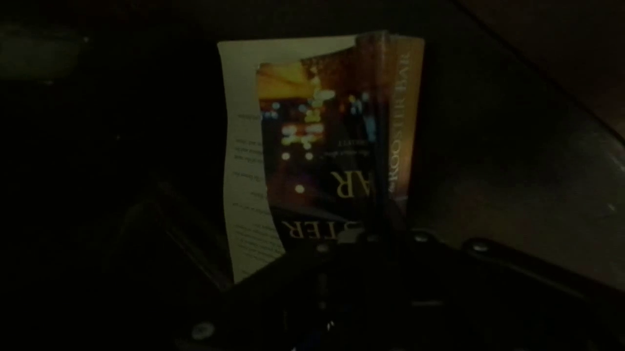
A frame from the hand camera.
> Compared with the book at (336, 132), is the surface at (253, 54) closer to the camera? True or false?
False.
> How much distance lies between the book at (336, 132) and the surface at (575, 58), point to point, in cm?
About 10.6 cm.
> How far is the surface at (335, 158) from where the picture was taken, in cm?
About 17.9 cm.
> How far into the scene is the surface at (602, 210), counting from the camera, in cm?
About 16.3 cm.
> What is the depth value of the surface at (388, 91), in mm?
About 155 mm.
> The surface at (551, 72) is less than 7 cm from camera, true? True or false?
False.
